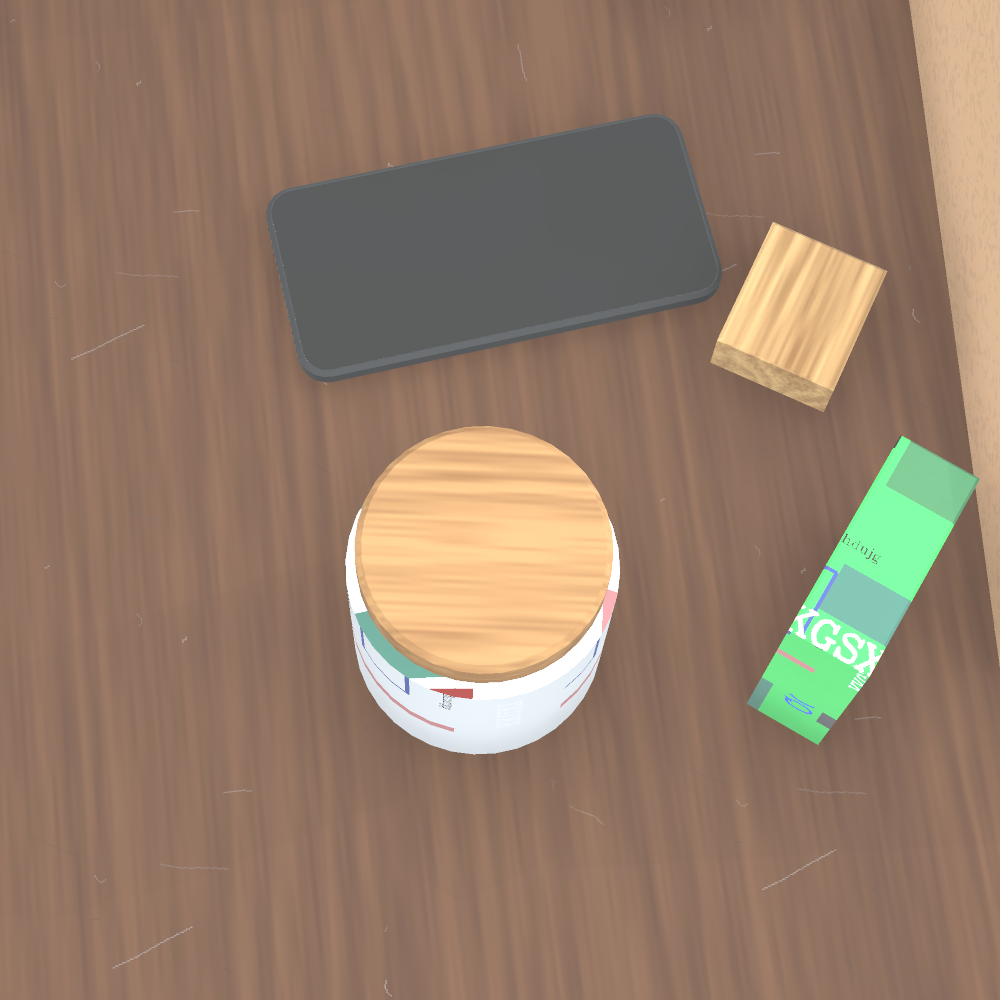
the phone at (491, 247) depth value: 30.5 inches.
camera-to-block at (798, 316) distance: 29.7 inches.
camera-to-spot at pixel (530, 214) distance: 30.6 inches.
